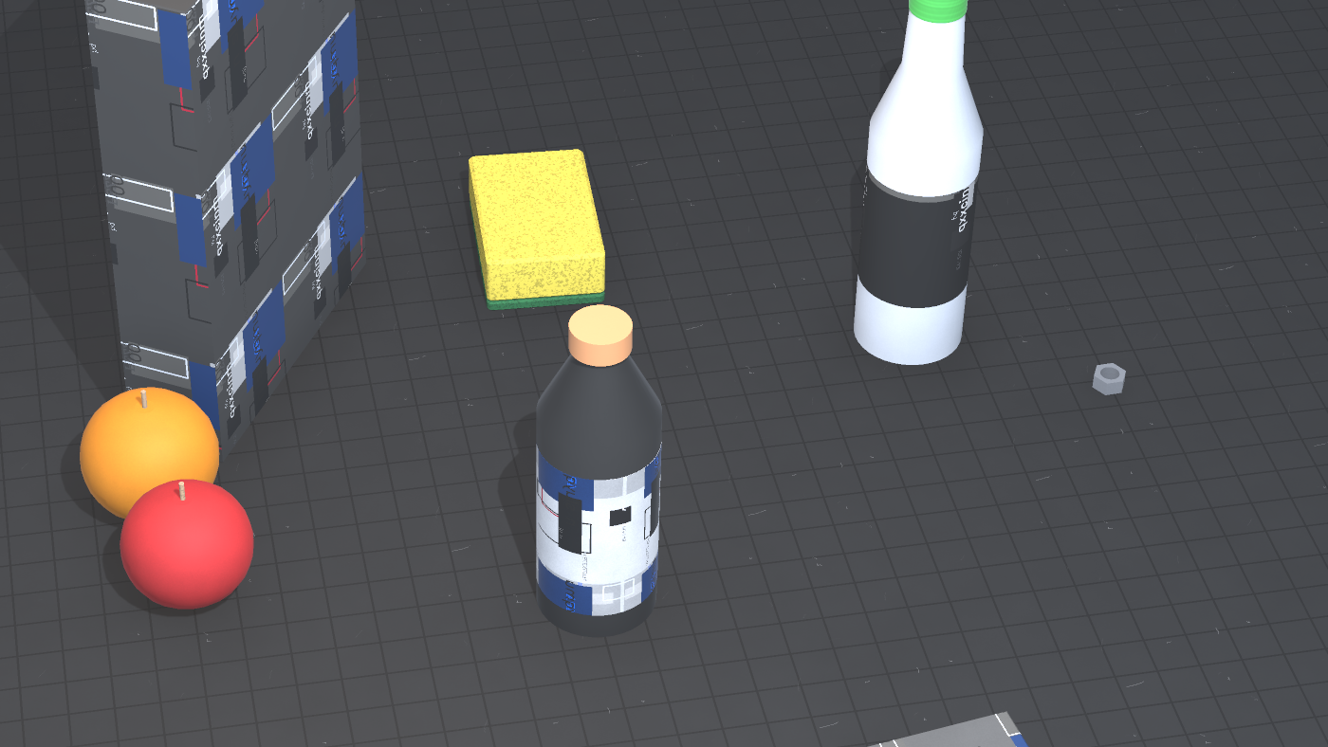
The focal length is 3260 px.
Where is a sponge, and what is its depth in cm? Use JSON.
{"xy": [536, 229], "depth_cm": 181.8}
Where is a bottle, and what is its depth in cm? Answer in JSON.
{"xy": [920, 195], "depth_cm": 171.6}
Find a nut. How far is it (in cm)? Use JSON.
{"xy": [1109, 378], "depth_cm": 178.4}
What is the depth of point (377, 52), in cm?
200.9
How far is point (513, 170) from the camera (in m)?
1.86
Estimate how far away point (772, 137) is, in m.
1.95
